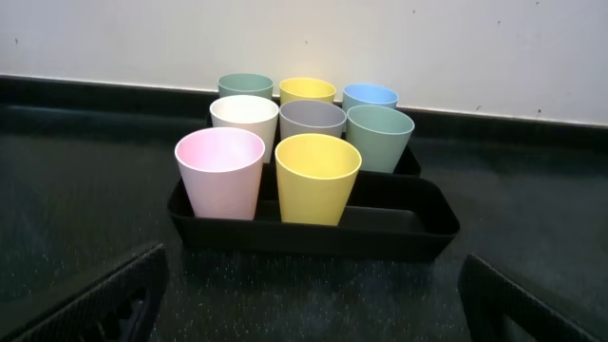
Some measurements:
Is the width of the yellow cup at pixel (317,158) too great for fingers that open to 100 mm? (Y/N)
N
If the robot picked up the black tray at pixel (410,207), which horizontal direction would it need to carry it to reach the pink cup at pixel (218,152)?
Left
Is the yellow cup at pixel (317,158) to the left or right of the pink cup at pixel (218,152) in the image?
Right
Tell me whether the black tray at pixel (410,207) needs to go down or up in the image to reach the pink cup at pixel (218,152).
Up
